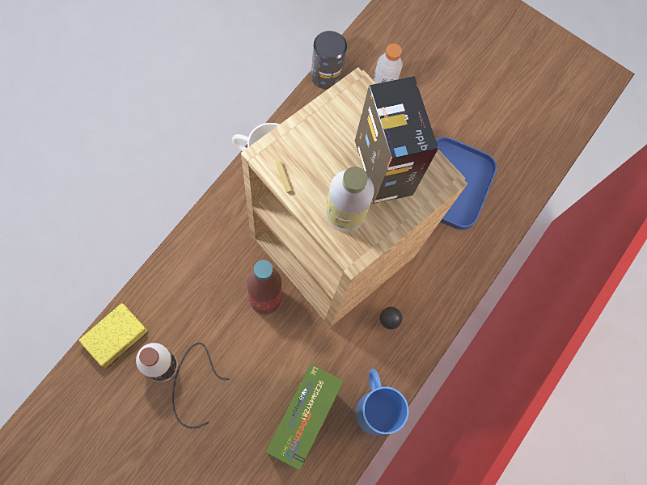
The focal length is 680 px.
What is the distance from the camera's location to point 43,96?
89.21 inches

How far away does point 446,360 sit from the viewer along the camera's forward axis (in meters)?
2.104

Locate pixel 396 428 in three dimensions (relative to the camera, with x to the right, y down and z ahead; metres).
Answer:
(0.124, 0.317, 1.163)

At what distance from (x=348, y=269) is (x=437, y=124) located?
623 mm

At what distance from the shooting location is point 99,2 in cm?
238.1

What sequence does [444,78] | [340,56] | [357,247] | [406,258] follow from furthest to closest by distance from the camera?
[444,78] > [340,56] > [406,258] > [357,247]

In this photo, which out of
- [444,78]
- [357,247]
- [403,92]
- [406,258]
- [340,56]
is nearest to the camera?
[403,92]

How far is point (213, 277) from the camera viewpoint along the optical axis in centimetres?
131.4

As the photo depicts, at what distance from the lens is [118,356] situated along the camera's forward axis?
1.246m

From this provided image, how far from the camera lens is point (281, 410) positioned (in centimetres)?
125.2

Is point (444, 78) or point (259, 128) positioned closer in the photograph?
point (259, 128)

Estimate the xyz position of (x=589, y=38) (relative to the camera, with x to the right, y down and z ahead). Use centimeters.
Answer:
(96.3, -73.8, 247.4)

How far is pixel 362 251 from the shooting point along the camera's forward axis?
0.935 metres

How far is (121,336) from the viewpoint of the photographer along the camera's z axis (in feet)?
4.036

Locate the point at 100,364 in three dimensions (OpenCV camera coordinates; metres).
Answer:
(-0.395, 0.216, 1.214)

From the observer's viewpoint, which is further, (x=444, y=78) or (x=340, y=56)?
(x=444, y=78)

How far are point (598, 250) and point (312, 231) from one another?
2.446ft

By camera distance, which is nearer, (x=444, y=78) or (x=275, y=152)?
(x=275, y=152)

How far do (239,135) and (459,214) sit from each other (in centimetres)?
46.6

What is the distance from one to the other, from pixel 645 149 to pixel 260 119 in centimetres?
119.6

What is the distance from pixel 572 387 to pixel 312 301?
1176 mm

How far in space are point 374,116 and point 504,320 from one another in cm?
115.7

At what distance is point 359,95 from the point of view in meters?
1.003
